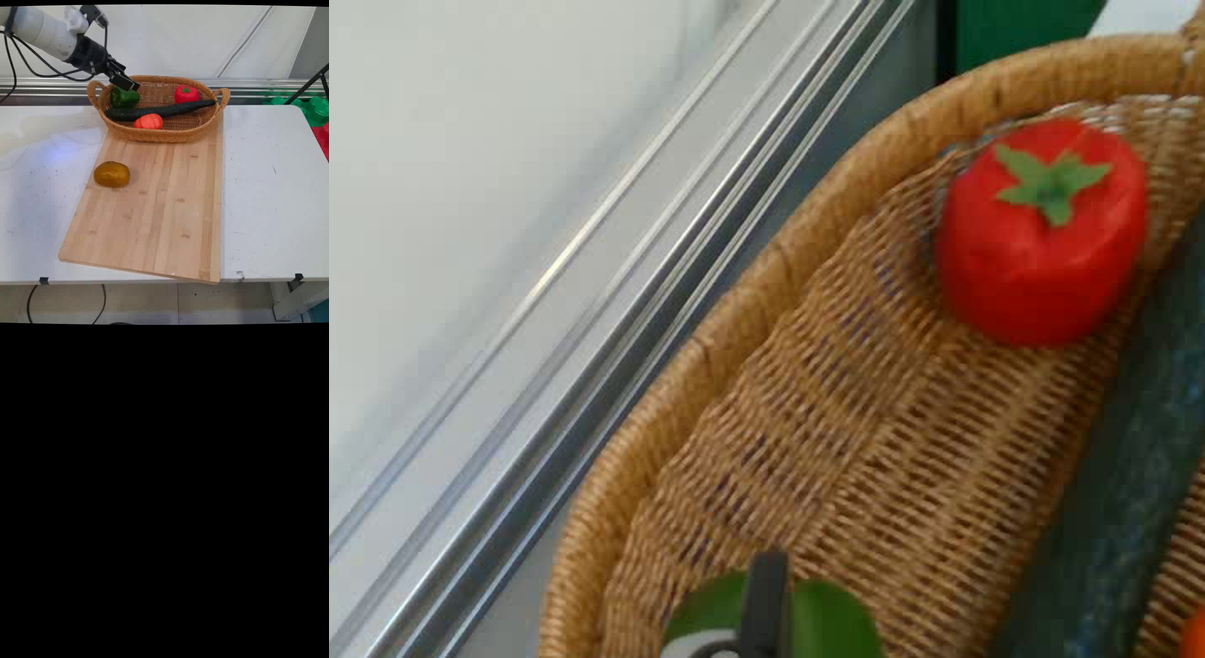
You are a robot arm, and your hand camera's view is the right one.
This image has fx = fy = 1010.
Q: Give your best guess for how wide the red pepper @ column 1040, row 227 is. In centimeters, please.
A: About 6.8 centimeters.
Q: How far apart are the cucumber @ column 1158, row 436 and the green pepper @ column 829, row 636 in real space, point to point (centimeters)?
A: They're about 11.8 centimeters apart.
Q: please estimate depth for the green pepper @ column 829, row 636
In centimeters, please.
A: Roughly 27.8 centimeters from the viewpoint.
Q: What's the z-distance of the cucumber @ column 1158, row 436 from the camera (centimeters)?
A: It's 31.0 centimeters away.
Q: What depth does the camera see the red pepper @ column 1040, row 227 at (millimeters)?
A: Looks like 330 millimeters.
